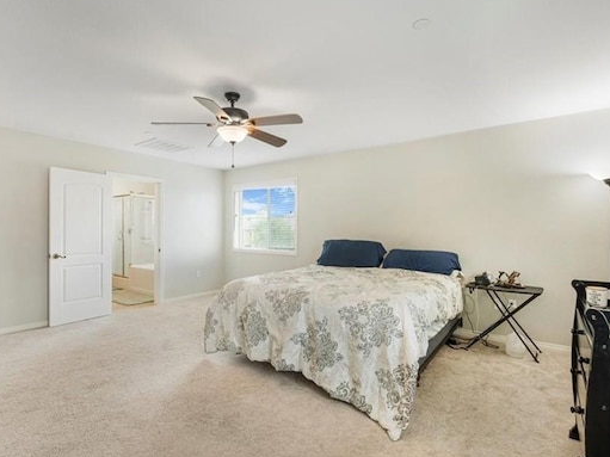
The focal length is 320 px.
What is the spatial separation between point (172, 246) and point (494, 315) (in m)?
4.89

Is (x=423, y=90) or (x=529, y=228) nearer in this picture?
(x=423, y=90)

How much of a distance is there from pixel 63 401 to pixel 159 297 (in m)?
3.15

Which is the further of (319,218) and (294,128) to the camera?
(319,218)

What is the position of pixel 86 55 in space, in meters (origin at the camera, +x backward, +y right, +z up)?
(-2.28, -1.50, 1.19)

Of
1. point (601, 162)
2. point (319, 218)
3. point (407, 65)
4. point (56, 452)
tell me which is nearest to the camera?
point (56, 452)

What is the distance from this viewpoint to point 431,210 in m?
4.03

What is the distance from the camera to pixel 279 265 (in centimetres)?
558

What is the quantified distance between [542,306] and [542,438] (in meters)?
1.84

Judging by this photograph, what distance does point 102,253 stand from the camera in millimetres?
4609

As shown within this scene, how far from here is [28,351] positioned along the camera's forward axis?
327 centimetres

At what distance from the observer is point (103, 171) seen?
15.4 ft

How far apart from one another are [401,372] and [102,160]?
480 cm

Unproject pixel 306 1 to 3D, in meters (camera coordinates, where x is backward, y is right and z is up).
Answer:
(-1.73, 0.01, 1.20)

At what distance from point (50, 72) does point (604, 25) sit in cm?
373

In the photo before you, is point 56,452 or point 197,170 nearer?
point 56,452

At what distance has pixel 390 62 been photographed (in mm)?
2315

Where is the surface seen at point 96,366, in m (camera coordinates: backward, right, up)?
(-2.89, -1.87, -1.24)

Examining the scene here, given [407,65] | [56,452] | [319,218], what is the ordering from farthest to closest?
1. [319,218]
2. [407,65]
3. [56,452]

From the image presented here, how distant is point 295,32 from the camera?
1.99m

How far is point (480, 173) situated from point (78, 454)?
4.23 m

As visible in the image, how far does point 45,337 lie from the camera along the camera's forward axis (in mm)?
3719

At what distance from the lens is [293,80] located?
2.59 meters
